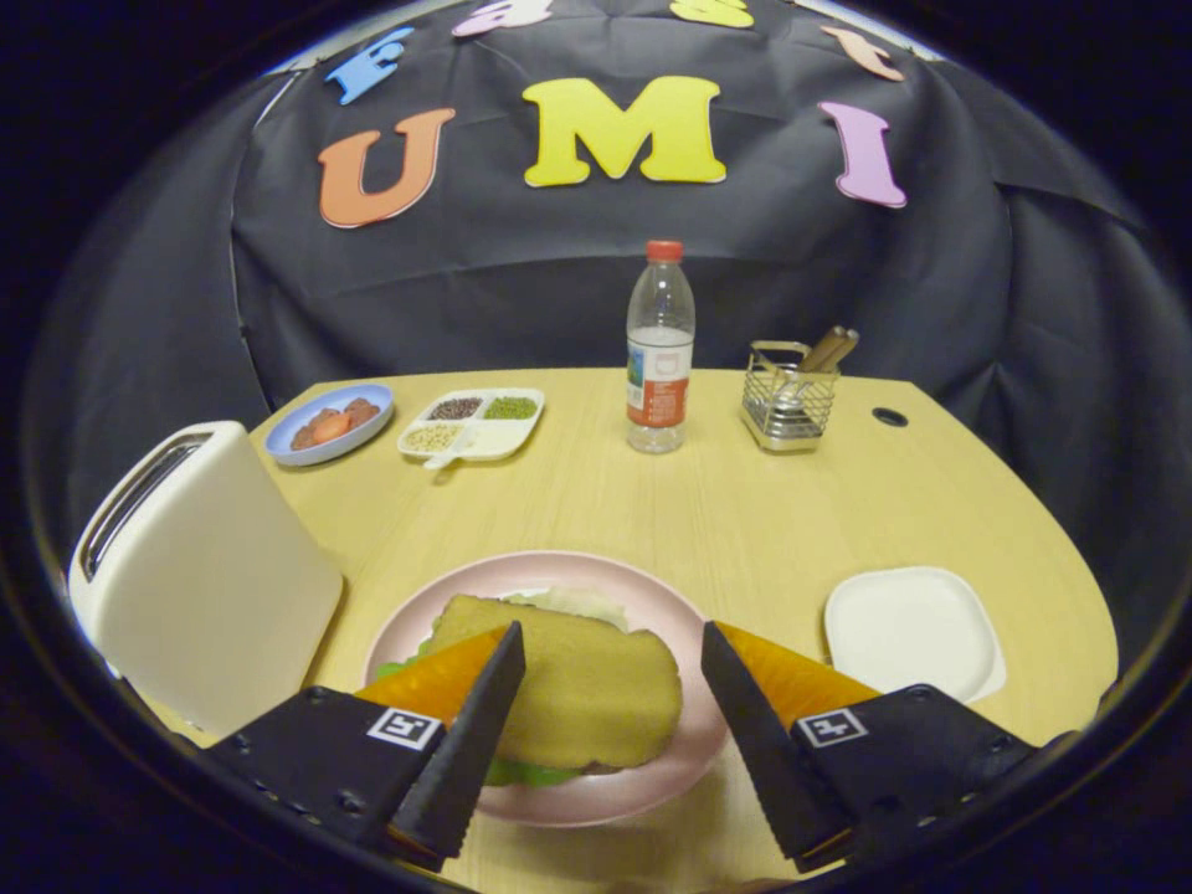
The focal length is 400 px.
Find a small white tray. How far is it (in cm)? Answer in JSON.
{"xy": [492, 438], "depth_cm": 41.7}
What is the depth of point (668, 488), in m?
0.365
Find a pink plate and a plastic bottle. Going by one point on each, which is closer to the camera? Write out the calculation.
Pink plate: at (657, 606), depth ≈ 22.6 cm
Plastic bottle: at (662, 296), depth ≈ 32.4 cm
Comparison: 22.6 < 32.4
Closer: pink plate
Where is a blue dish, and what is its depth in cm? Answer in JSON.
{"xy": [332, 401], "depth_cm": 49.7}
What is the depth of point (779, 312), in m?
0.681
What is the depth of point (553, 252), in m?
0.609
